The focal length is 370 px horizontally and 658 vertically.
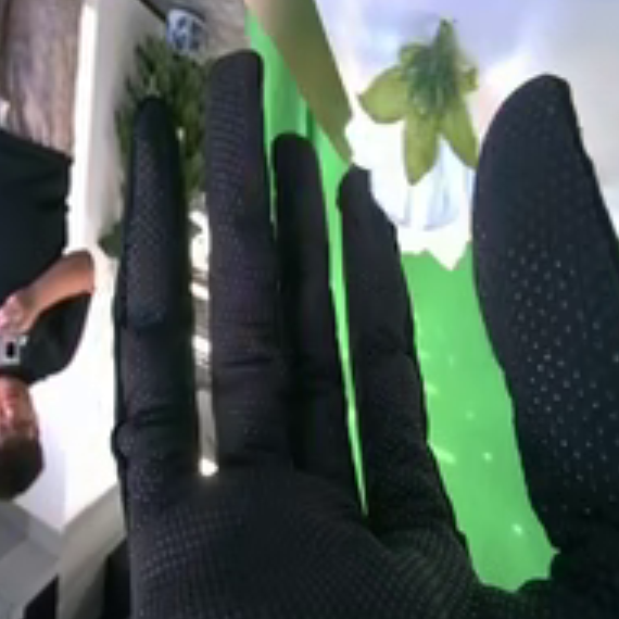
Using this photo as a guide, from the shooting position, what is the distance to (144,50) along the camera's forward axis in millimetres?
2763

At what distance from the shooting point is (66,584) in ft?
9.353

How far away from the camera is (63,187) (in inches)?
56.96

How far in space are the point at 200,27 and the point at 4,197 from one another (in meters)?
1.871

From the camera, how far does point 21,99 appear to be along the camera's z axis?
134.7 centimetres

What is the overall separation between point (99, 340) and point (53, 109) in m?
1.733

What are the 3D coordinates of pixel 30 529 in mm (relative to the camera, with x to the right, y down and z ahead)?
(-2211, 983, 2859)

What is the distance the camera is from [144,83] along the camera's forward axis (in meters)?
2.741

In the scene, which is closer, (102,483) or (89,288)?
(89,288)

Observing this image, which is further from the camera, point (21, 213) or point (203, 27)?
point (203, 27)

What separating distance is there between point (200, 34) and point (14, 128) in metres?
1.752

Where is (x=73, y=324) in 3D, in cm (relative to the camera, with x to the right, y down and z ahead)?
(-101.1, 3.6, 153.9)

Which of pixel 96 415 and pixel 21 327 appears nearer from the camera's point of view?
pixel 21 327

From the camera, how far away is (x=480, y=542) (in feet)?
3.794

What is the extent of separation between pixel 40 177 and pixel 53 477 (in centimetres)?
197.2

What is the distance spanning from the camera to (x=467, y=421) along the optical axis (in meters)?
1.155

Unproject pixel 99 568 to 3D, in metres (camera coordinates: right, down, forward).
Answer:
(-1.829, 1.268, 3.158)

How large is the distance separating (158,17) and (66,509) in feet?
7.540

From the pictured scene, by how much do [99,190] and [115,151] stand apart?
0.716 ft

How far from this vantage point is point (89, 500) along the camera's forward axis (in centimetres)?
298.4

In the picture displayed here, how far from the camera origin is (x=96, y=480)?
3.031m
